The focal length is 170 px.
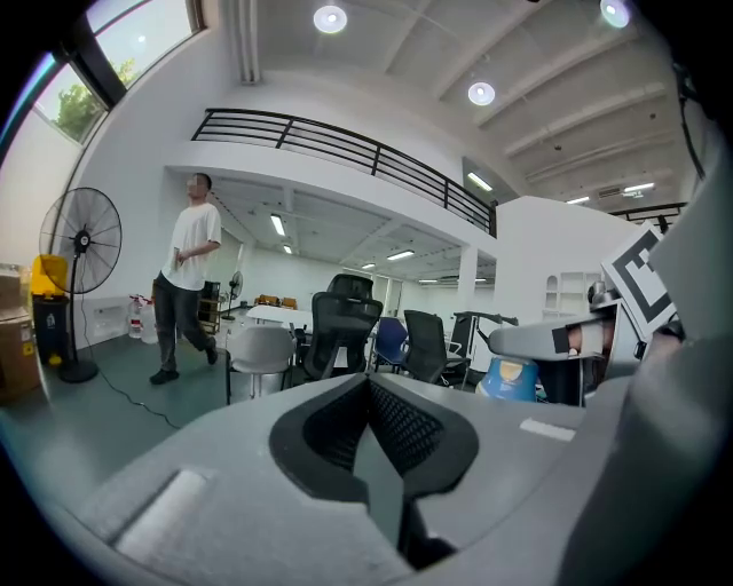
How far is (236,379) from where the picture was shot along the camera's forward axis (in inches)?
53.32

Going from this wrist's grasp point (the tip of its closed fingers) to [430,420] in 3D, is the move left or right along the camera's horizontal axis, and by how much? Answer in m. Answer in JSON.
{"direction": "right", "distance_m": 0.018}

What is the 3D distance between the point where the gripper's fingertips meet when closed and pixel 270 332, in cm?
99.3

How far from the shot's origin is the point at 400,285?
615.8cm

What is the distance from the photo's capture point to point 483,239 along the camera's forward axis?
125.53 inches

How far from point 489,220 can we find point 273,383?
5.170 metres

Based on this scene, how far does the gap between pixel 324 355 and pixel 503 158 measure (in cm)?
600.9

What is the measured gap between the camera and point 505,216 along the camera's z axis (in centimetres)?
318.7

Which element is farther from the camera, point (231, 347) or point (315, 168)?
point (315, 168)

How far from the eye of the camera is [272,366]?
1072mm

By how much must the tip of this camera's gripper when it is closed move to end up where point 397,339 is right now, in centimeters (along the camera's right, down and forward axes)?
(39.0, 57.4, 200.0)

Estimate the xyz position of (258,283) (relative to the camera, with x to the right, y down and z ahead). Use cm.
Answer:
(-356.9, -21.3, 516.5)

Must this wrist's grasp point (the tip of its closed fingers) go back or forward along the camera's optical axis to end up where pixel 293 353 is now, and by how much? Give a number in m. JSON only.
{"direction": "forward", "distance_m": 1.049}

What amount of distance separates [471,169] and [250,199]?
5.210 meters

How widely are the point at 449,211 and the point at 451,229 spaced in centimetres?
34.4

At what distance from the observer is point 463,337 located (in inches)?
94.28

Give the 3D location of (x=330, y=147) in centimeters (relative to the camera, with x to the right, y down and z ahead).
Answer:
(-57.1, -227.2, 225.6)

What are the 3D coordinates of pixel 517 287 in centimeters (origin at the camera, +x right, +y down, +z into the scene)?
(302.9, -3.7, 283.1)

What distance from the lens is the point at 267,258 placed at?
5219 millimetres

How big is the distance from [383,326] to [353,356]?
0.838 meters

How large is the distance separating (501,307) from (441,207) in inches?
94.44

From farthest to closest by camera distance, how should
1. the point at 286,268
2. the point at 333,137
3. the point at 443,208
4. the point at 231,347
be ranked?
the point at 286,268, the point at 443,208, the point at 333,137, the point at 231,347

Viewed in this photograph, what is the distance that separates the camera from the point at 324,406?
0.068 m

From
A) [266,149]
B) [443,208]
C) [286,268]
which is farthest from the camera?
[286,268]

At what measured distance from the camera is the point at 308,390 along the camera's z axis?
0.272ft
